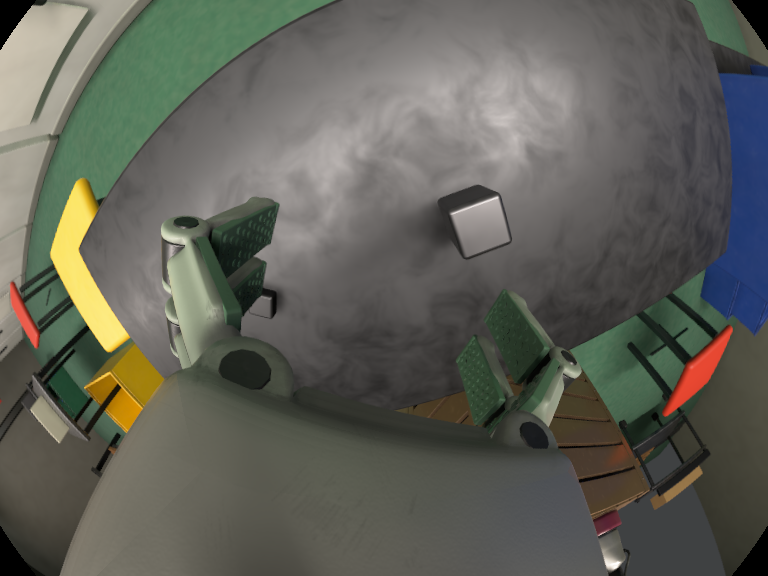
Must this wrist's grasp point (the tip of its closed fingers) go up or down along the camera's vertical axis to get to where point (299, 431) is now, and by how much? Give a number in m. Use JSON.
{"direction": "down", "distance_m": 0.016}

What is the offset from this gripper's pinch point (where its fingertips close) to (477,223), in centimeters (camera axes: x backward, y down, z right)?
(-8.5, -5.6, 8.0)

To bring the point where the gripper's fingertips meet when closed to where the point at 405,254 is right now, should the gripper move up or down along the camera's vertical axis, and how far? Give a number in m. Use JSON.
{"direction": "up", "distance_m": 0.038}

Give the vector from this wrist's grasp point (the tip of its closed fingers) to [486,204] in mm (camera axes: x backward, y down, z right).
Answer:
(-77, -70, 86)

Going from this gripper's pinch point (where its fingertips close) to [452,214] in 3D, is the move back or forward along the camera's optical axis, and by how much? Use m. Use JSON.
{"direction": "forward", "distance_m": 0.082}

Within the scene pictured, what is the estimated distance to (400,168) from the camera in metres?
0.249

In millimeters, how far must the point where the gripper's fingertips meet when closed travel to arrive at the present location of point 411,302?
196

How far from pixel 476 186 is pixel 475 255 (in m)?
0.073

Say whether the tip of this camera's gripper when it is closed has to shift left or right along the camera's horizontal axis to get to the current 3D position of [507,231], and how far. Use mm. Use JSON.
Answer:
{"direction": "right", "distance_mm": 109}

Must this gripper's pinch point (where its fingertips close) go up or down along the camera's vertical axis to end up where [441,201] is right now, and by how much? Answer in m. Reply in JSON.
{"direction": "up", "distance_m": 0.084}

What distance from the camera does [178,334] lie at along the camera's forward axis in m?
0.073

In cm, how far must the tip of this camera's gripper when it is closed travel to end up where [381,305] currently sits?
19.6

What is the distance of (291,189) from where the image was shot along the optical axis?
260 millimetres

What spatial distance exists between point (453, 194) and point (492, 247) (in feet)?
0.219

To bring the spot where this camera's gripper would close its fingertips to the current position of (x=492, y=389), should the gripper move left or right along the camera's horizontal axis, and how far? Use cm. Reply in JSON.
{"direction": "right", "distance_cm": 4.9}

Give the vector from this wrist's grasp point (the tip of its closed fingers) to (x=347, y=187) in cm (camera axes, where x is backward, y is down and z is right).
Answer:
(-13.0, -10.3, -3.4)

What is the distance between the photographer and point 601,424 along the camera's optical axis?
453 mm

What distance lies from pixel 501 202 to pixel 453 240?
0.203 feet

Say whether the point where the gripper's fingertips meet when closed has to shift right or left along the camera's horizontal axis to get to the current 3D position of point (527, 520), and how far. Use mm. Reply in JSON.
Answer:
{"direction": "right", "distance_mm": 23}

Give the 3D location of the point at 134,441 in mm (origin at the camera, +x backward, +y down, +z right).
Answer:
(-18, 18, -29)
